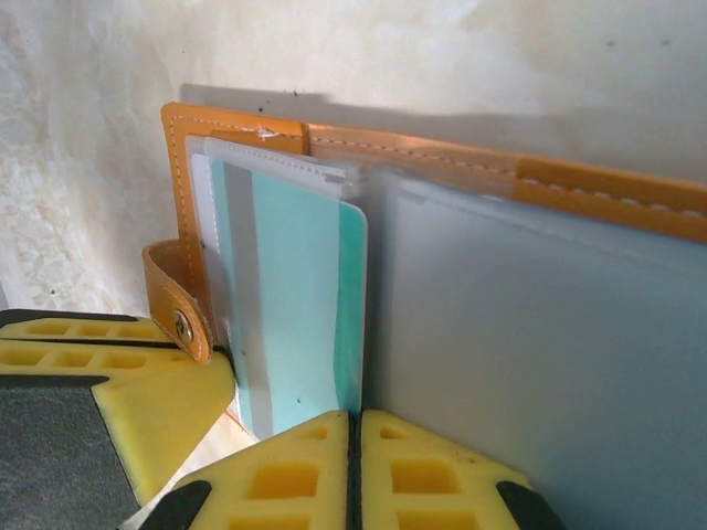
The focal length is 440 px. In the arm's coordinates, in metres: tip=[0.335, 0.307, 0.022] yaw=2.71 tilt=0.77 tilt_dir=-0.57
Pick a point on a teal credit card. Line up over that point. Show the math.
Teal credit card: pixel (293, 242)
Going straight down, the gripper lands at: (367, 425)
Error right in the picture ~ -0.018 m
Error up in the picture ~ 0.039 m
Picture right, in the arm's axes = (cos(yaw), sin(yaw)) = (cos(2.71), sin(2.71)) = (-0.908, 0.418)
Picture up, in the arm's axes = (-sin(yaw), cos(yaw)) = (-0.418, -0.908)
Move = error right * picture right + error up * picture up = -0.018 * (-0.908, 0.418) + 0.039 * (-0.418, -0.908) = (0.000, -0.043) m
Goal = tip + move = (0.335, 0.307) + (0.000, -0.043) = (0.335, 0.264) m
Distance to move = sqrt(0.000**2 + (-0.043)**2) = 0.043 m
Lined up before the move (within 0.02 m)? 0.043 >= 0.02, so no
